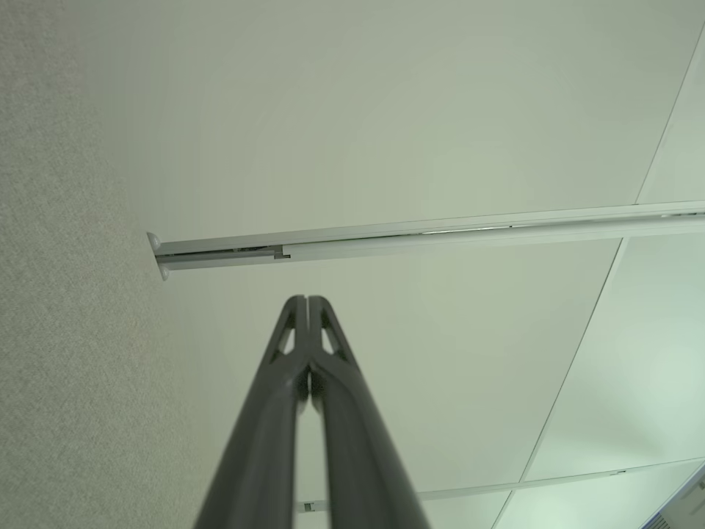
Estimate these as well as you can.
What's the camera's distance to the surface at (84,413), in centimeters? roughly 21.6 cm
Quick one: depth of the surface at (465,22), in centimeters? roughly 61.0 cm
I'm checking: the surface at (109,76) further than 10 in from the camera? yes
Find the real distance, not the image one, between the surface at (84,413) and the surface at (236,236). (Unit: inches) roughly 21.7 in
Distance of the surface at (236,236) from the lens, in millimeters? roughly 740 mm
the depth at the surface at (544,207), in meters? roughly 0.794 m
